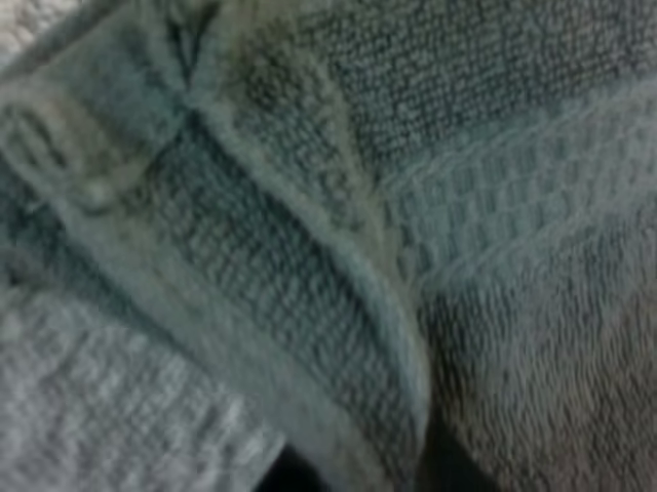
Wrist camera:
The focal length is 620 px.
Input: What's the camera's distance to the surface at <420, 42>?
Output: 0.108 meters from the camera.
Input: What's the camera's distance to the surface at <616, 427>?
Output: 0.129 meters from the camera.
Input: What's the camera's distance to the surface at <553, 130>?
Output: 0.118 meters from the camera.
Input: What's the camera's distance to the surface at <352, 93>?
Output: 0.104 meters from the camera.
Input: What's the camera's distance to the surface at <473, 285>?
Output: 0.113 meters from the camera.
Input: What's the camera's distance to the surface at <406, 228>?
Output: 0.108 meters from the camera.
